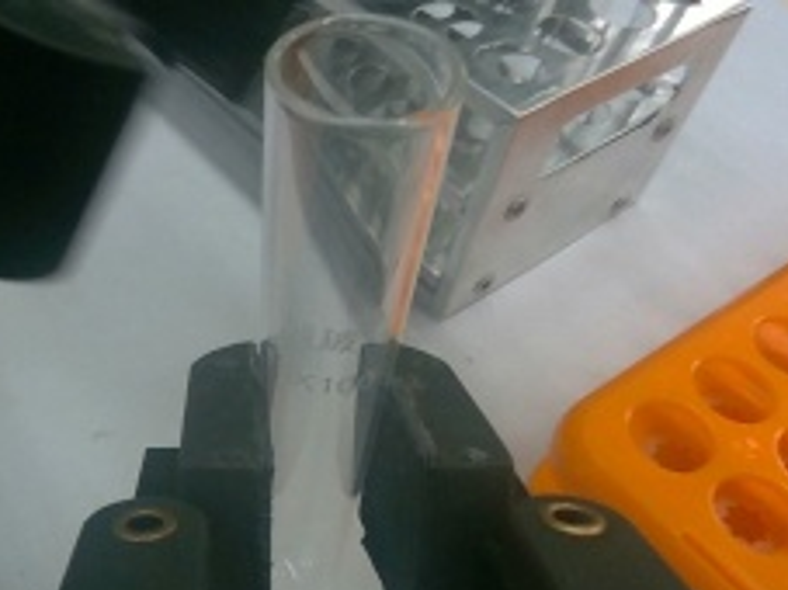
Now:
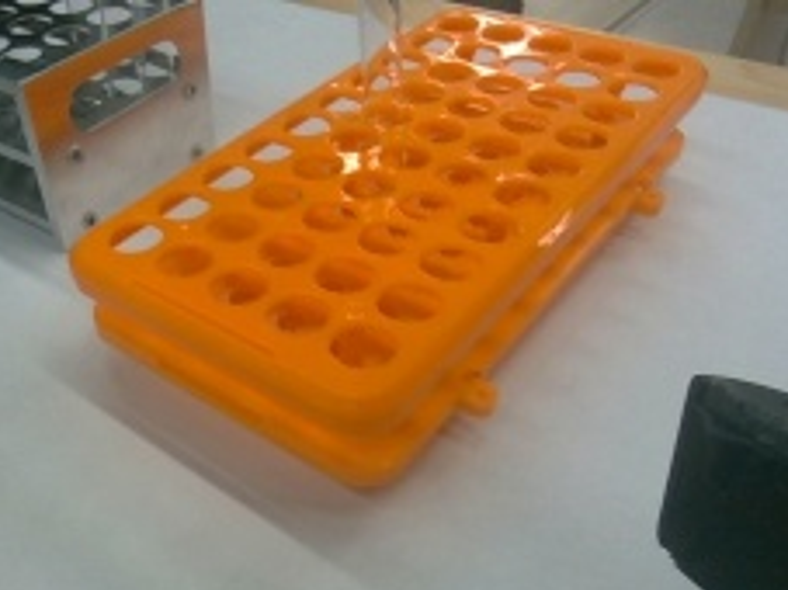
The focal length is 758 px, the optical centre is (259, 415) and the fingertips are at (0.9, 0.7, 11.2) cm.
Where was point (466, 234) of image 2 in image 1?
out of view
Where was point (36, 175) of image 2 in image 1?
[459, 228]
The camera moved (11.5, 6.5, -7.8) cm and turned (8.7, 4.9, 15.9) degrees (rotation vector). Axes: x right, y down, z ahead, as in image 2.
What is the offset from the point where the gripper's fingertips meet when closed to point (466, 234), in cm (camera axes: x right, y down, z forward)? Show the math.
Same point in image 1: out of view, so can't triangulate
Depth by eye: about 24.2 cm
Right of the camera = (x - centre x) * depth / focal length = (466 - 259) * 24.2 / 758 = 6.6 cm
Down from the camera = (y - centre y) * depth / focal length = (234 - 415) * 24.2 / 758 = -5.8 cm
From the fingertips = (right, down, depth) - fingertips = (6.6, -5.8, 24.2) - (0.9, 0.7, 11.2) = (5.7, -6.5, 13.0) cm
Would the fingertips close on that exact spot? no
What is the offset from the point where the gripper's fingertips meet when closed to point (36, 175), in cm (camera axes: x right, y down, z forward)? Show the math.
Same point in image 1: (459, 228)
Lens distortion: small
With the camera's turn undone = (459, 228) rotated by (-8.7, -4.9, -15.9) degrees = (347, 311)
Shift in x = 347 - 36 = 311 px
Pixels from centre = 347 - 259 = 88 px
Depth = (focal length * move right - pixels from centre * move ahead) / shift = (758 * 11.5 - 88 * (-7.8)) / 311 = (8717 - (-686.4)) / 311 = 9403.4 / 311 = 30.2 cm
Right of the camera = (x - centre x) * depth / focal length = (36 - 259) * 30.2 / 758 = -8.9 cm
Down from the camera = (y - centre y) * depth / focal length = (175 - 415) * 30.2 / 758 = -9.6 cm
From the fingertips = (right, down, depth) - fingertips = (-8.9, -9.6, 30.2) - (0.9, 0.7, 11.2) = (-9.8, -10.3, 19.0) cm
Would the fingertips close on that exact spot? no
